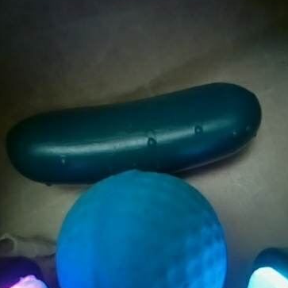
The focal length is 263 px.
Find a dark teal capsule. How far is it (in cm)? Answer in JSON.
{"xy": [136, 133], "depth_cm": 7.2}
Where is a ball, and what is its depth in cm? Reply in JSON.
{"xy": [141, 259], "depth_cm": 5.8}
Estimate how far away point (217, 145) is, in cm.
7.2
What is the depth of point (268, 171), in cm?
8.4
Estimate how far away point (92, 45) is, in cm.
7.6
